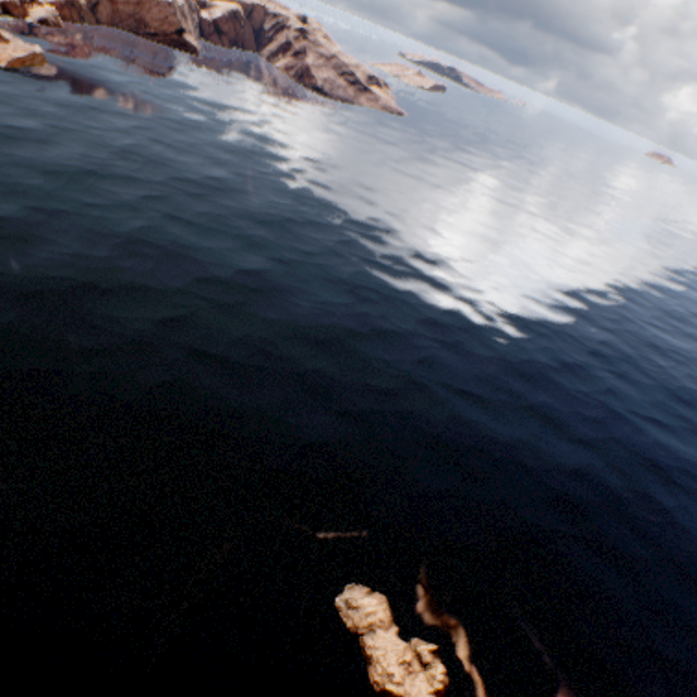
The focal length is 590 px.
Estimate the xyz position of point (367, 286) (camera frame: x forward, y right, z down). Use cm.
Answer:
(5516, 135, -561)

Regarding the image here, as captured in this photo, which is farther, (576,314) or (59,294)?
(576,314)

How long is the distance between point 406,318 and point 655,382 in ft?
91.5

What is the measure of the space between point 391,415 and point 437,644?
15.8 meters

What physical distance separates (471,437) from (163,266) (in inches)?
993

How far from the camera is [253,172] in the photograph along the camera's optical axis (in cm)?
6959

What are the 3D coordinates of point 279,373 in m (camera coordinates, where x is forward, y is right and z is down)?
(38.03, -4.68, 1.61)

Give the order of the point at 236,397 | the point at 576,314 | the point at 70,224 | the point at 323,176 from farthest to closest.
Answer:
the point at 323,176
the point at 576,314
the point at 70,224
the point at 236,397

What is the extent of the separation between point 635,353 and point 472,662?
5104 cm

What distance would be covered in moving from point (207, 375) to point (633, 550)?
27.8 m

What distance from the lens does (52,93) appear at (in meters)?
65.1

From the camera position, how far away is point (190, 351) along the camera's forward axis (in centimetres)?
3590

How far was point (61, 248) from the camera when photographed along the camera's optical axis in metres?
39.4

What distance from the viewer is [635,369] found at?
213ft

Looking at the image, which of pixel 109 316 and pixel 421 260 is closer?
pixel 109 316

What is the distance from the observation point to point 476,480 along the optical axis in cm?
3749

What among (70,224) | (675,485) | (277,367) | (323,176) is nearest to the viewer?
(277,367)

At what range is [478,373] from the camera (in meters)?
49.8

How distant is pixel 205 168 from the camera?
6422cm

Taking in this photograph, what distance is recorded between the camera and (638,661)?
101 ft

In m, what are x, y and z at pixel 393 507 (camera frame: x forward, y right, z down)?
(32.17, 2.22, 8.59)

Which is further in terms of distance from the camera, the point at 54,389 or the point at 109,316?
the point at 109,316

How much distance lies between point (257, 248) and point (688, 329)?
201 ft
